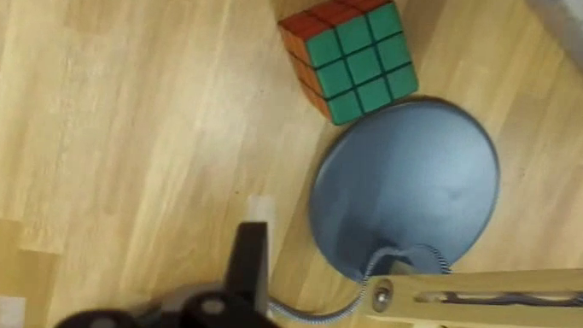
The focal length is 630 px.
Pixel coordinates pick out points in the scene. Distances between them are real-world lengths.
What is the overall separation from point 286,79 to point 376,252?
15.1 centimetres

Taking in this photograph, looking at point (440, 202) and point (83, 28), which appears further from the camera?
point (440, 202)

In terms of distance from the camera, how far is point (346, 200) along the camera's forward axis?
1.442 ft

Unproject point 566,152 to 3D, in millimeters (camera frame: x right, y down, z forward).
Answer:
(214, -9, 477)

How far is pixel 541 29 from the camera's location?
16.92 inches

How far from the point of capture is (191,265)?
0.425 meters

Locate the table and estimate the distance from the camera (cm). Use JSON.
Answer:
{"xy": [121, 117], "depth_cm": 37.9}

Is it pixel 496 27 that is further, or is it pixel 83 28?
pixel 496 27

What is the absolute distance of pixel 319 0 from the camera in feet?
1.252

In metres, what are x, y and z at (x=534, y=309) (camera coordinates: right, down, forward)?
(0.117, 0.070, 0.295)

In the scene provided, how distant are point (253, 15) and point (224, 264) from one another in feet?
0.550

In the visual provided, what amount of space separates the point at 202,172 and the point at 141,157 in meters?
0.039

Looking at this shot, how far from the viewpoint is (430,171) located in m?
0.443

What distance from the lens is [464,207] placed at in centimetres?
46.3

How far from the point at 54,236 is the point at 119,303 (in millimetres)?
63

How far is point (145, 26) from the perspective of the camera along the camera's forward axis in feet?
1.191

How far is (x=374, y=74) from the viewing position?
0.352 m
